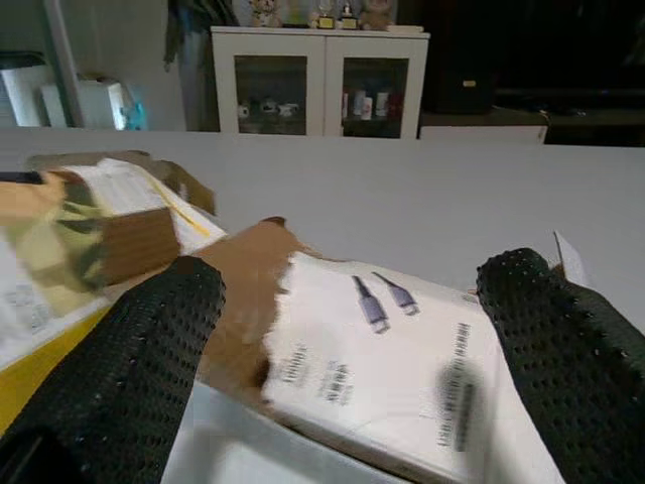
Operator: depth of the spot at (73, 255) relative to the spot at (472, 425), how much more
[mm] Reply in plain English.
Robot: Approximately 55 mm.
Operator: What's the distance between the spot at (248, 112) and the spot at (163, 429) in mm? Reply in plain English.
Robot: I'd say 1356 mm.
Operator: camera distance: the spot at (224, 387) less than the spot at (163, 429)?
Robot: no
Operator: What's the front-to-back distance from the spot at (608, 375) to the spot at (248, 112), relative to the camera in mm? Reply in plain English.
Robot: Estimated 1274 mm.
